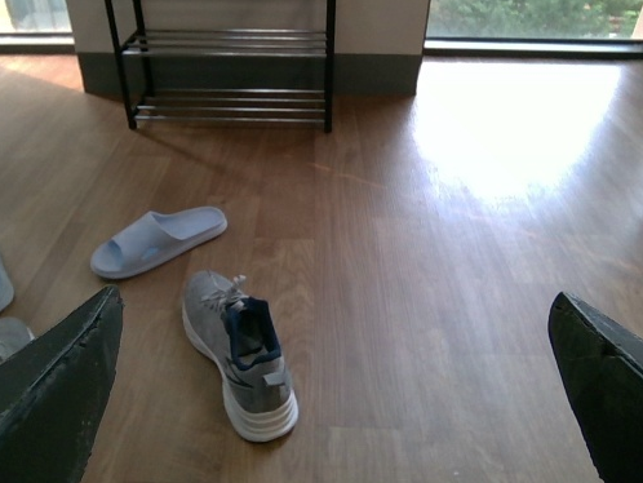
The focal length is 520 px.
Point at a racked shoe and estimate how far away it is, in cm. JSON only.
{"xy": [230, 326], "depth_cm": 59.0}
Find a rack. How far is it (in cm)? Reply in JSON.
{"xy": [163, 100], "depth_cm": 140.1}
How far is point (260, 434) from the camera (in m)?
0.59
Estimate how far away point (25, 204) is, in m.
1.01
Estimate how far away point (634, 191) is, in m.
1.05
